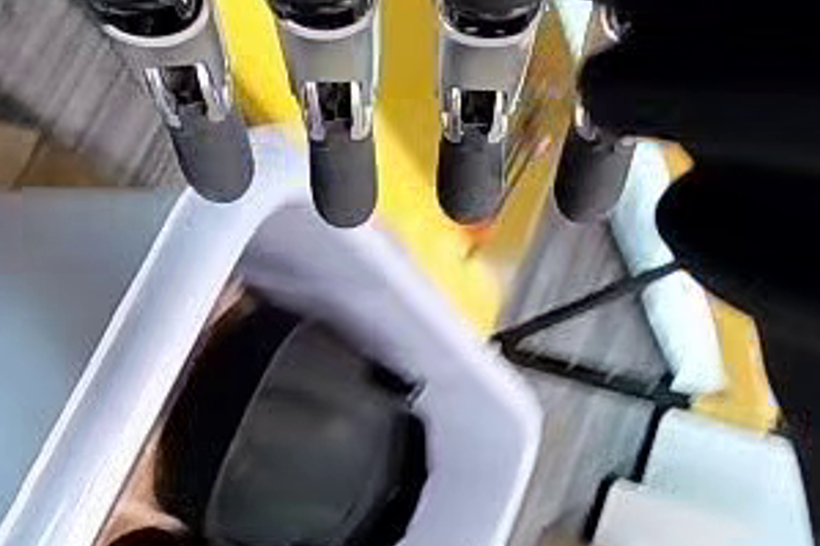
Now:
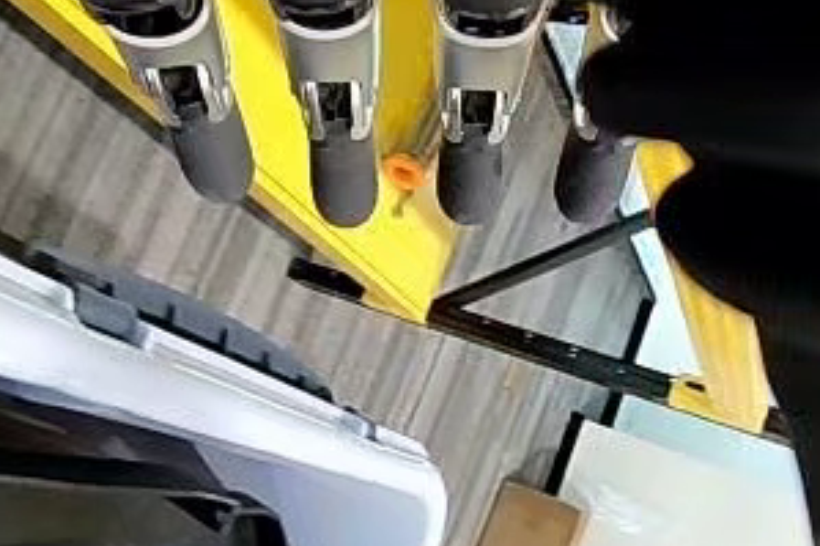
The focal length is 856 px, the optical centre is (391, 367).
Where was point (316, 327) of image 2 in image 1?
hidden
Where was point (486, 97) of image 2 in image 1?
on the gripper
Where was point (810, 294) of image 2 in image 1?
on the gripper
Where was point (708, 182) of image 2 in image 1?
on the gripper
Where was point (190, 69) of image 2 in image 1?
on the gripper
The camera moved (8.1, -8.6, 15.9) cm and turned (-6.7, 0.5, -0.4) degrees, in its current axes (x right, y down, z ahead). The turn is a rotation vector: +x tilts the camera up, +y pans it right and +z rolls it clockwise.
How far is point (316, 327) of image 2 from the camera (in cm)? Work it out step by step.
In image 1: hidden, so can't triangulate
Depth by eye ~ 104.1 cm
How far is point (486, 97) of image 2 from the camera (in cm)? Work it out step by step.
In image 1: it moves with the camera, so can't triangulate
Depth by eye ~ 15.4 cm
